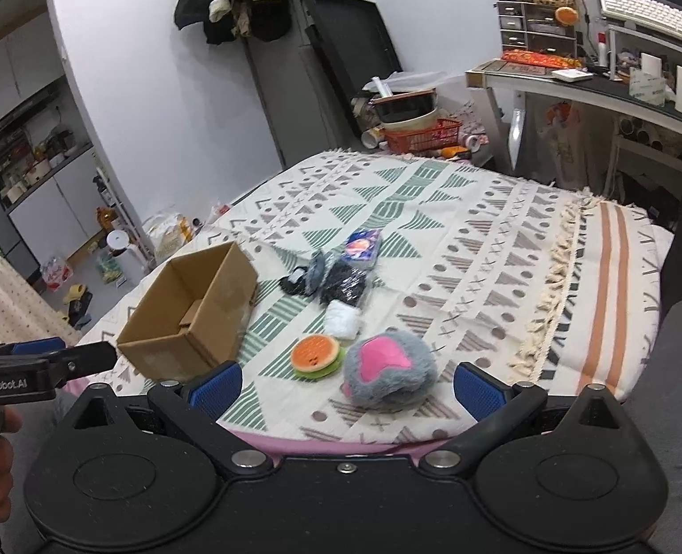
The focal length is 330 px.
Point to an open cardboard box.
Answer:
[191, 311]

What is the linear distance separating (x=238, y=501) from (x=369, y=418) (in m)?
0.30

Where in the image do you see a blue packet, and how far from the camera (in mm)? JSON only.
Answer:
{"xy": [362, 248], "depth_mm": 491}

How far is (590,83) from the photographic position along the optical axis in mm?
427

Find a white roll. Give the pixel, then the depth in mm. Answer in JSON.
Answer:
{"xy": [344, 320], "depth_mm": 398}

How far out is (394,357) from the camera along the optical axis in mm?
302

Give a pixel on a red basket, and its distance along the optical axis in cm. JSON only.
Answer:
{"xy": [424, 136], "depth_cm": 75.7}

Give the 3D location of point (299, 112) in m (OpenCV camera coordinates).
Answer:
(-0.218, -0.862, 1.574)

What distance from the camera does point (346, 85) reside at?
33.06 inches

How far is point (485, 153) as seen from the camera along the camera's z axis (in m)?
0.78

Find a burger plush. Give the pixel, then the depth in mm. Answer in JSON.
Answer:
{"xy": [316, 357], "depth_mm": 366}

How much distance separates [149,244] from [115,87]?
797 mm

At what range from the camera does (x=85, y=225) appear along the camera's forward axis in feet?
6.63

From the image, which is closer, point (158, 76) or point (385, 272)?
point (385, 272)

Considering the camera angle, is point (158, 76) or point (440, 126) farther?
point (158, 76)

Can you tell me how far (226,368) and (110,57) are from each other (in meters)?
1.67

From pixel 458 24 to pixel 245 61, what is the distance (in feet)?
3.92

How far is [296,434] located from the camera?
0.32 meters

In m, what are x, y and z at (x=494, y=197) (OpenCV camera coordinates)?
(0.283, -0.149, 0.557)

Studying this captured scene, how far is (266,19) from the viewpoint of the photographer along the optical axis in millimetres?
1134

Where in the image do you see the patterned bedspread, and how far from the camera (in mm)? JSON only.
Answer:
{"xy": [492, 240], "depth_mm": 483}

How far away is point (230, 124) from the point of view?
5.213 ft

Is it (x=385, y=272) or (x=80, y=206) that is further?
(x=80, y=206)
